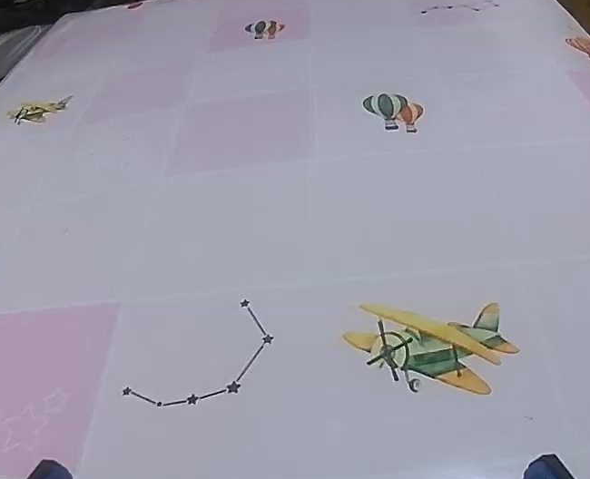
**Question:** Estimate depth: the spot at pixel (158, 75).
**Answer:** I'd estimate 468mm.

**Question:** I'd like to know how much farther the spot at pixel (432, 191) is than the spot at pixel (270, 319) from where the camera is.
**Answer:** About 50mm further away.

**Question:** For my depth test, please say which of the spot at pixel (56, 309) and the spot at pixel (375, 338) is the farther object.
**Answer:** Farther: the spot at pixel (56, 309)

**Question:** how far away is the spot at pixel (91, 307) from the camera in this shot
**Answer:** The depth is 265mm.

